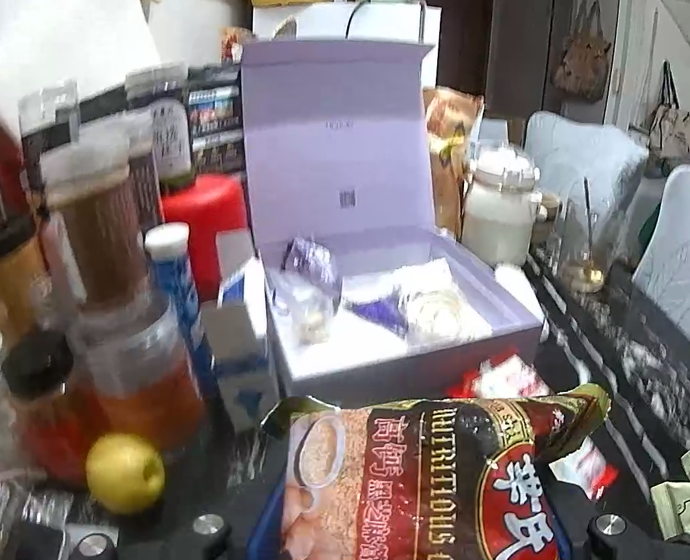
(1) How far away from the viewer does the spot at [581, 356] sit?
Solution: About 14.5 inches
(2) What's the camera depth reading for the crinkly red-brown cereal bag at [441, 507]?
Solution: About 2.6 inches
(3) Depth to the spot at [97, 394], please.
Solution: About 9.5 inches
